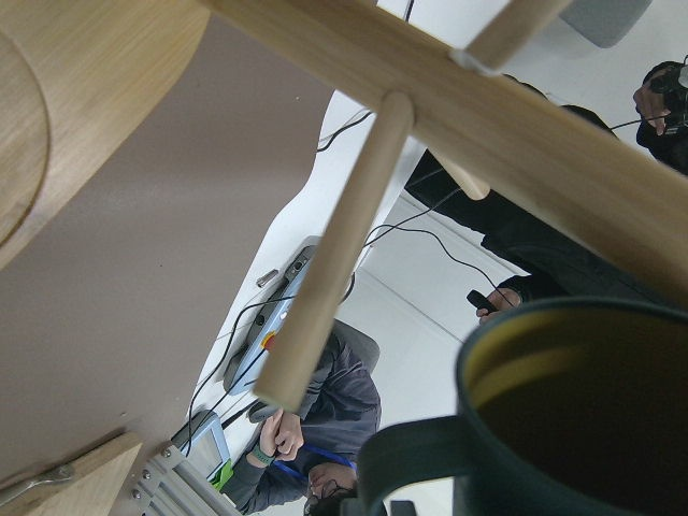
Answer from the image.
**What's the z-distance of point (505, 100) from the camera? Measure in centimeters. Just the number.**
11.5

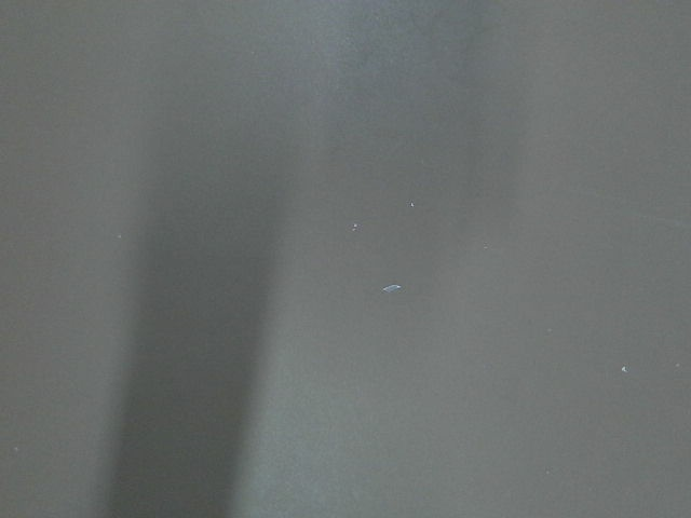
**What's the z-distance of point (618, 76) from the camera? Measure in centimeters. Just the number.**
38.2

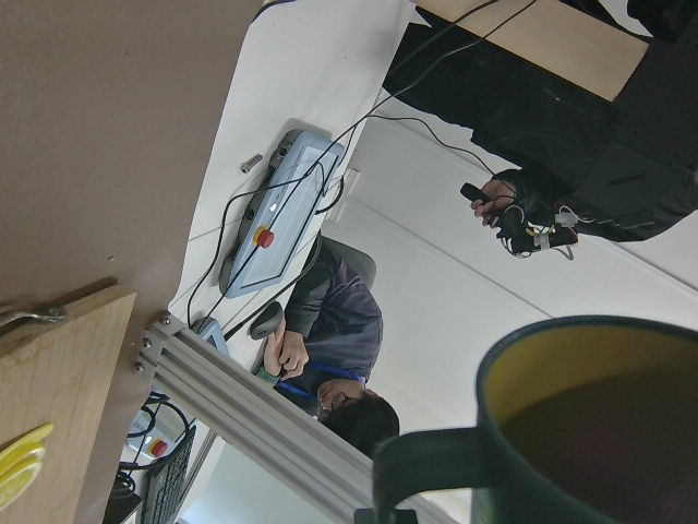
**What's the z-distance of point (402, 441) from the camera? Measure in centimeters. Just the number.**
14.0

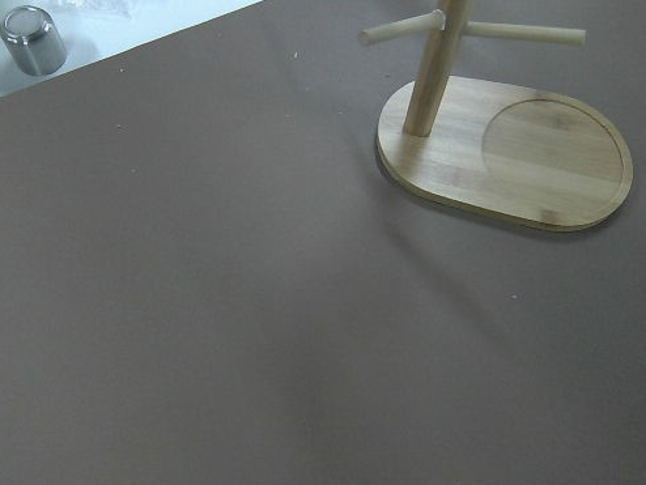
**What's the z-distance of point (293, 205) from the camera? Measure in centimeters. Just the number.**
50.4

